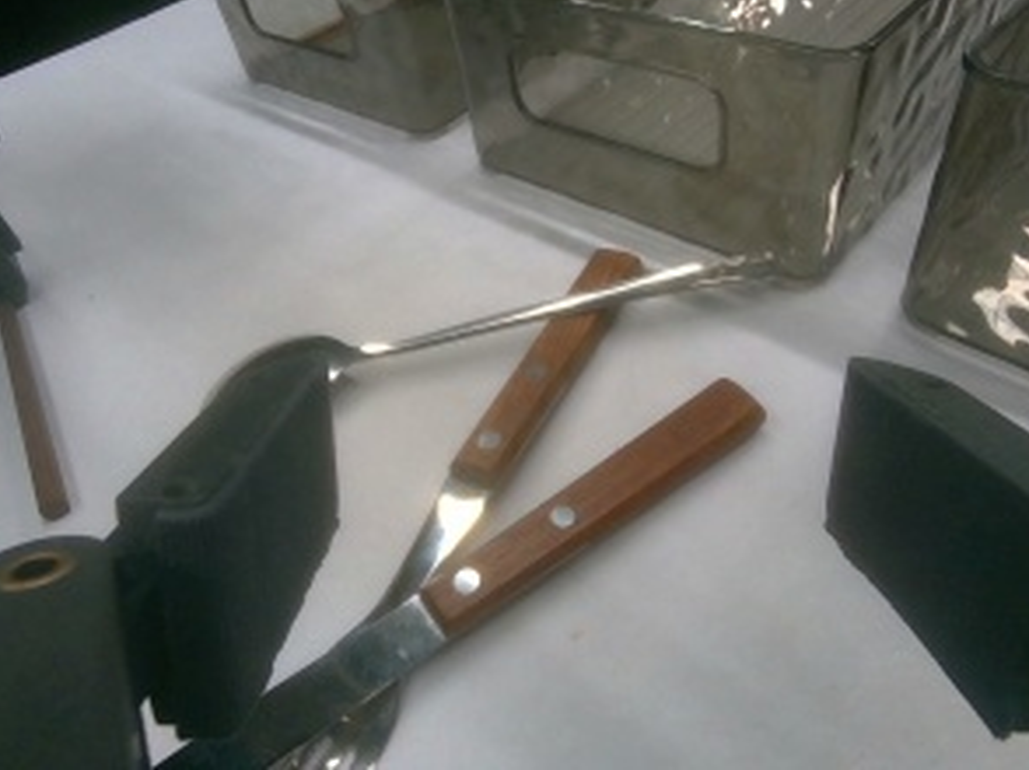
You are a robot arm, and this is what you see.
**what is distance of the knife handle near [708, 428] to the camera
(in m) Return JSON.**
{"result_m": 0.193}

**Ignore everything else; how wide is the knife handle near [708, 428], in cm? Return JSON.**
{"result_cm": 1.4}

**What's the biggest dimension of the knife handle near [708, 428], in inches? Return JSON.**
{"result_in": 3.8}

